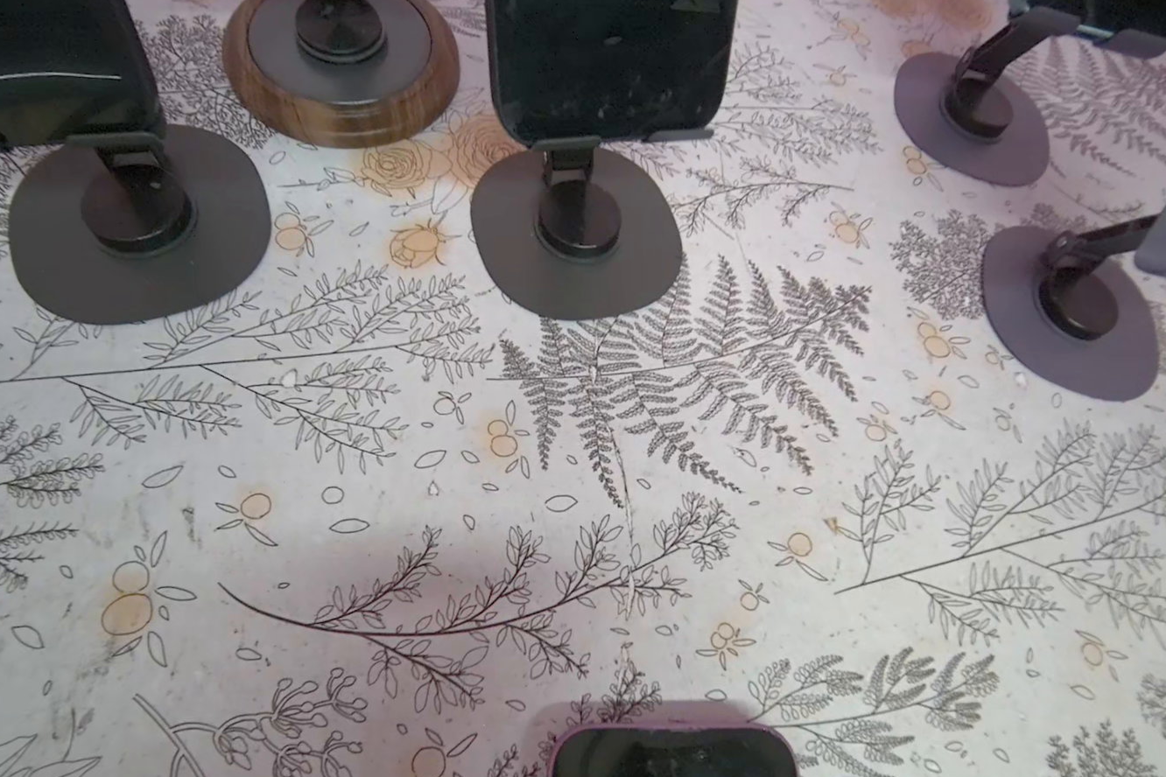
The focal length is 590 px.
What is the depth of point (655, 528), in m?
0.197
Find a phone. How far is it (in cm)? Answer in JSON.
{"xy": [614, 4], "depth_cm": 15.9}
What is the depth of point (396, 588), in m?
0.180
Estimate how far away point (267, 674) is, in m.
0.167
